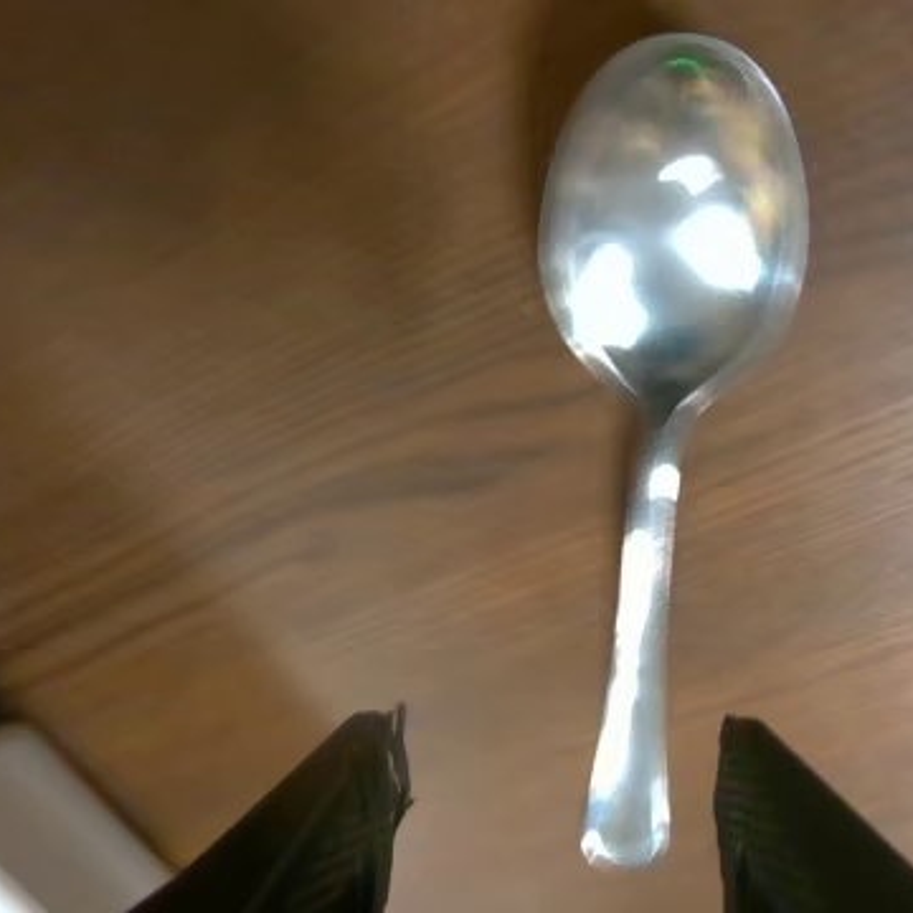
Input: Where along the depth axis is the glossy steel handle, counting from the camera? Answer in m. Format: JSON
Output: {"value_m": 0.210}
Input: The metal spoon — how much sideways and how much up or down to line up? Answer in m. Format: JSON Count right and up as positive.
Output: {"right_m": 0.021, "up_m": 0.052}
Input: Camera distance of the metal spoon? Answer in m. Format: JSON
Output: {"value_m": 0.137}
